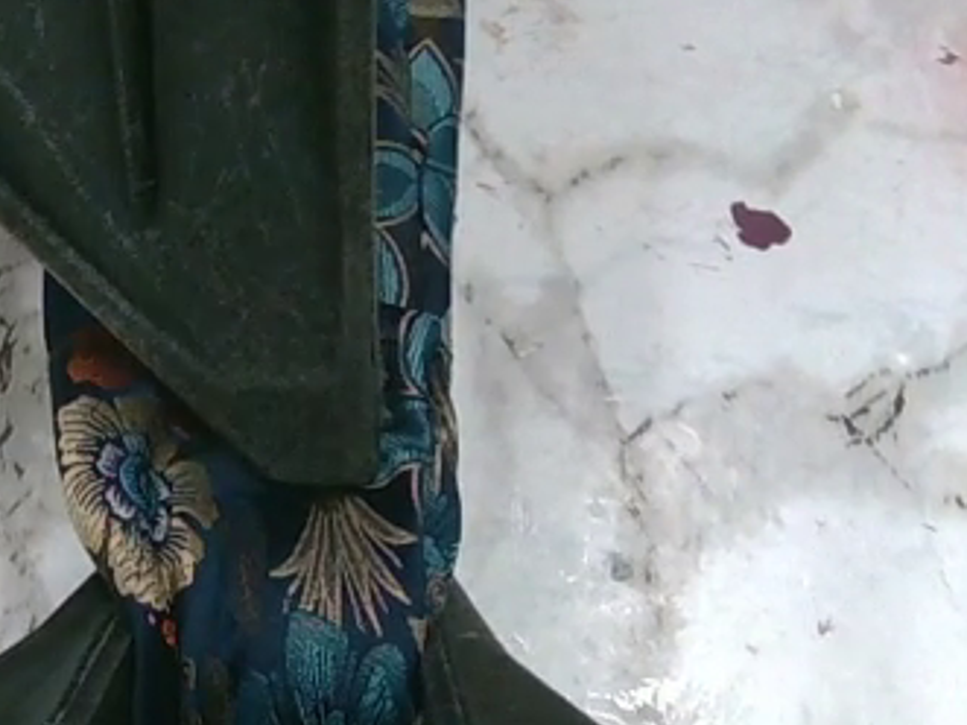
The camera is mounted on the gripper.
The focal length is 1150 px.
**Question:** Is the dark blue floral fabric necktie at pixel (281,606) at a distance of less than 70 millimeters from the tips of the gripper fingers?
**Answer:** Yes.

